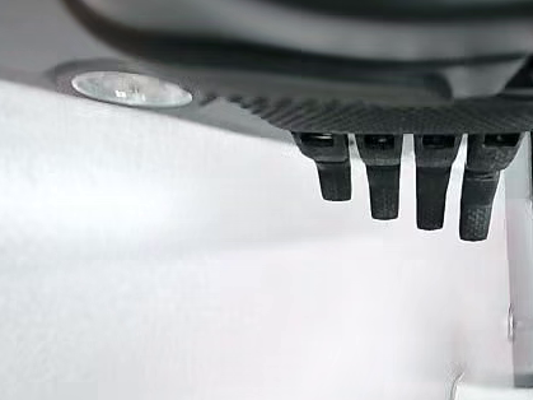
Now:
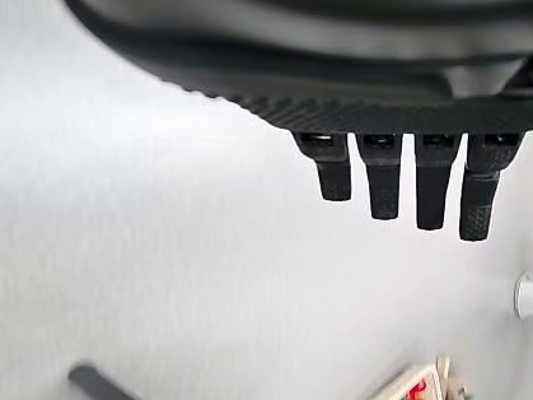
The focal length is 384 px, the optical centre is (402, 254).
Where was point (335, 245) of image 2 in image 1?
[255, 392]
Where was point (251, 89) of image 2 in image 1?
on the gripper
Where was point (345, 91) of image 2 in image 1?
on the gripper
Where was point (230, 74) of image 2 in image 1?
on the gripper
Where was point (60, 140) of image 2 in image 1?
out of view
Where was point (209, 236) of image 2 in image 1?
out of view
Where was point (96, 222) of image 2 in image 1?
out of view
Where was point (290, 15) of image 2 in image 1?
on the gripper
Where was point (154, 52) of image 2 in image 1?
on the gripper
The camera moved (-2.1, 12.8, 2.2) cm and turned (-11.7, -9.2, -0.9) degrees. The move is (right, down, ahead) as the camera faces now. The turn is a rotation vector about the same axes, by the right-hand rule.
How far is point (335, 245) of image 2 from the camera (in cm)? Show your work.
Match in image 1: (255, 392)
Lens distortion: small
With the camera's turn undone = (255, 392) rotated by (11.7, 9.2, 0.9) degrees = (326, 303)
Parallax in y = 303 - 245 = 58 px
Pixels from centre = 303 - 254 = 49 px
Depth = (focal length × move down - pixels from centre × move ahead) / parallax = (384 × 12.8 - 49 × 2.2) / 58 = (4915.2 - 107.8) / 58 = 4807.4 / 58 = 82.9 cm
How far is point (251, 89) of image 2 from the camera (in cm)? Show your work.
Match in image 1: it moves with the camera, so can't triangulate
Depth ≈ 6.5 cm
